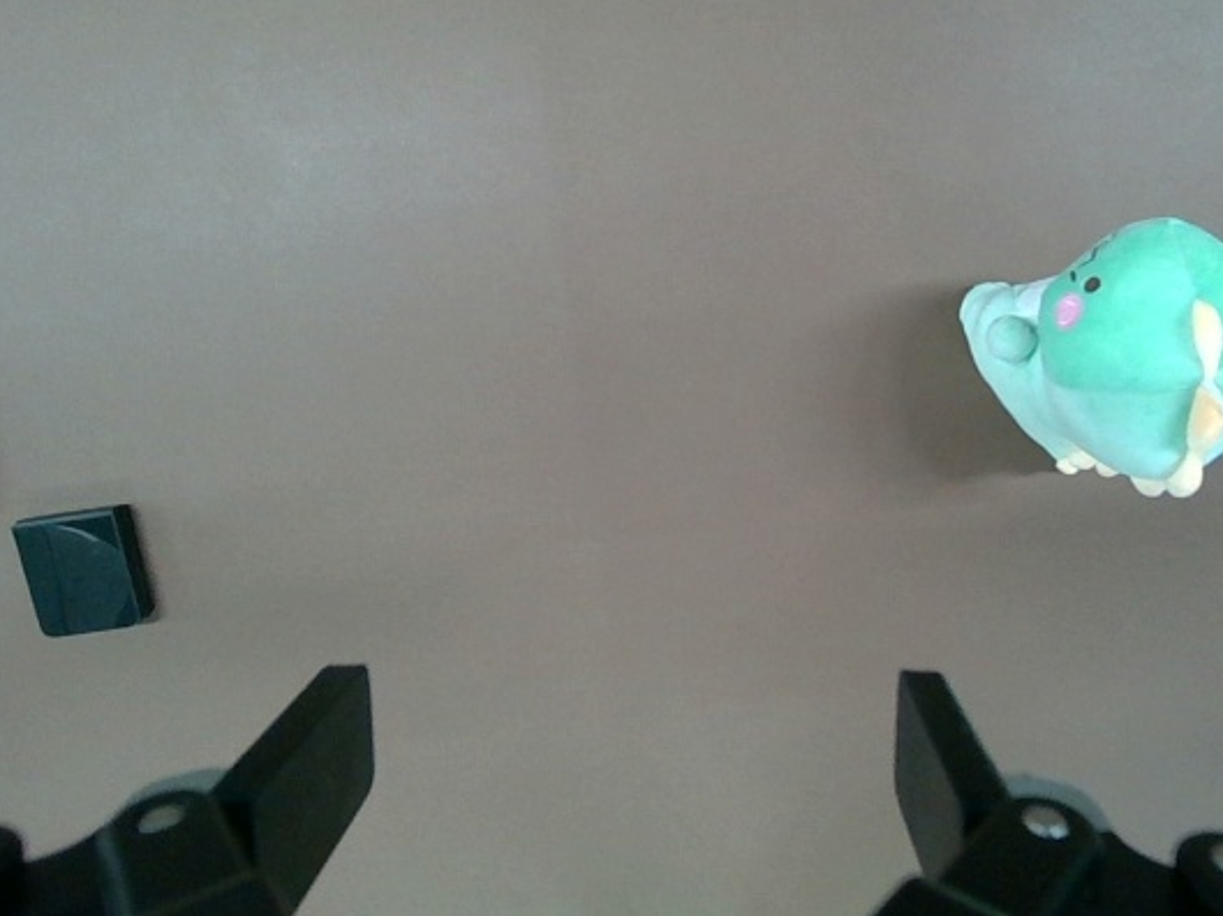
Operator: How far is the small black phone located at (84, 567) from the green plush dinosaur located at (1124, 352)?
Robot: 66.1 centimeters
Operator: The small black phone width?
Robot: 7.8 centimeters
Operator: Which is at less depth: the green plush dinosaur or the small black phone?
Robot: the green plush dinosaur
